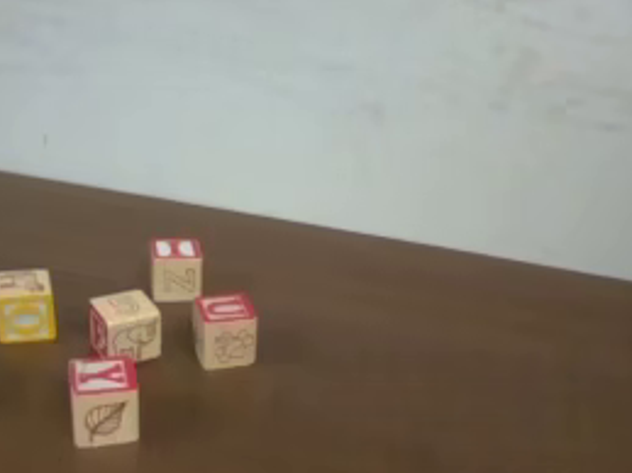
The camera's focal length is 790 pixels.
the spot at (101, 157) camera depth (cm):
66
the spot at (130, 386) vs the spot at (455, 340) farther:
spot at (455, 340)
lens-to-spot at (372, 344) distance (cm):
48
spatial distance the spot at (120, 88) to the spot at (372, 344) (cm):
30
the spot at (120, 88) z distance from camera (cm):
63
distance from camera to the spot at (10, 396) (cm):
40
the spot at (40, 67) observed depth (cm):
64
